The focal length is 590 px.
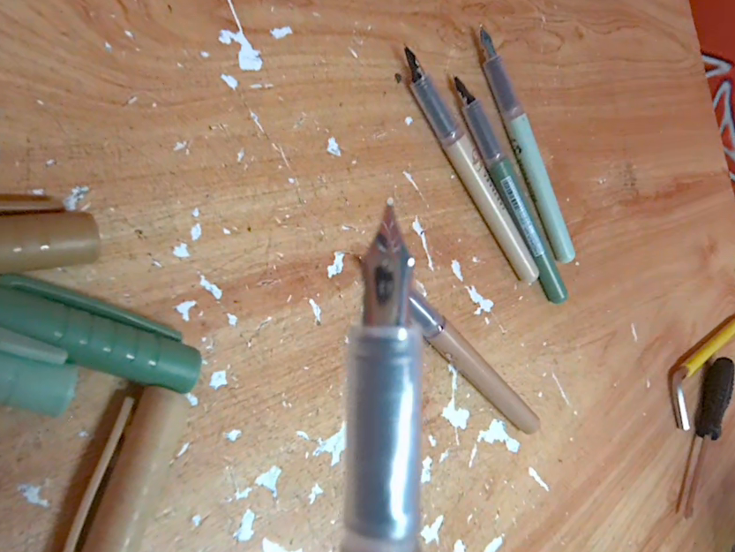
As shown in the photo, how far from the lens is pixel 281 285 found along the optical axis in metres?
0.210

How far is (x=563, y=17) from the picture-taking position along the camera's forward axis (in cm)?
40.4

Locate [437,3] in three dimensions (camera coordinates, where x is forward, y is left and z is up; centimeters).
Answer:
(30.9, -3.5, 12.4)

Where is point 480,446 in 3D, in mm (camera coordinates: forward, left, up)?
(267, -52, -73)

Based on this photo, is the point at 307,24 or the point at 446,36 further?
the point at 446,36

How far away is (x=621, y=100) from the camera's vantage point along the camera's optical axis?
1.459ft

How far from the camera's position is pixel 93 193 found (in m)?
0.174

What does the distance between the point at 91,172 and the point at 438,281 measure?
0.490 feet

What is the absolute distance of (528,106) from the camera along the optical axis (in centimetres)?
35.2

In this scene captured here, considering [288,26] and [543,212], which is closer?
[288,26]

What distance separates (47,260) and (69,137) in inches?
1.50

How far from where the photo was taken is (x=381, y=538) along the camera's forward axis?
0.246 ft

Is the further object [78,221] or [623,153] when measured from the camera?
[623,153]

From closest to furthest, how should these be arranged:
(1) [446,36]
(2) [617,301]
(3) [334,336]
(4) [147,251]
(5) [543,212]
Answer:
(4) [147,251] < (3) [334,336] < (1) [446,36] < (5) [543,212] < (2) [617,301]

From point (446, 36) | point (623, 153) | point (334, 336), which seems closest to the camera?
point (334, 336)

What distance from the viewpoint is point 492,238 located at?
30.5cm

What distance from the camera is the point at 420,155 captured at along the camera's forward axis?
0.278 metres

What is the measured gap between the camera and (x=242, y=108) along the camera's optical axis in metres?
0.215

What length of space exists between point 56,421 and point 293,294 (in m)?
0.087

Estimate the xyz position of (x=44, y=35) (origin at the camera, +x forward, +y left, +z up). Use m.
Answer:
(0.174, 0.091, 0.062)

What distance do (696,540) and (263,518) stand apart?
353mm

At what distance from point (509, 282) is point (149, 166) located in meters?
0.188
